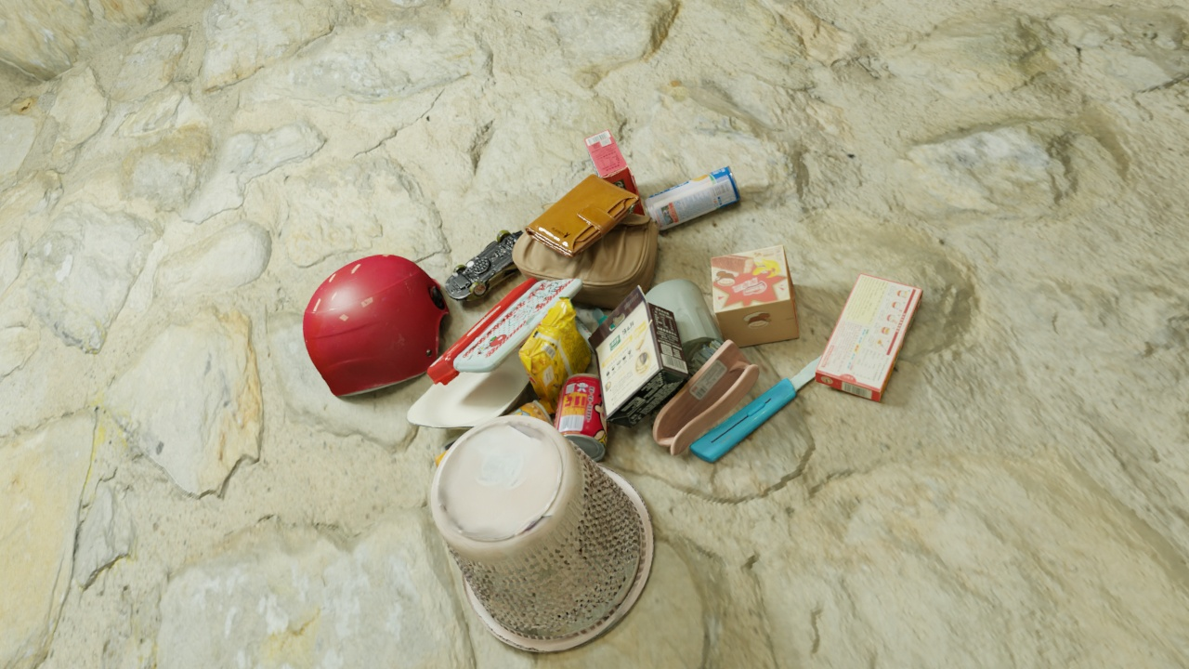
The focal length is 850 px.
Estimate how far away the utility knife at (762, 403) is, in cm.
100.0
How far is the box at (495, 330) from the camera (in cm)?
112.6
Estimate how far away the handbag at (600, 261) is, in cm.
120.8
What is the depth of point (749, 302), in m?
1.028
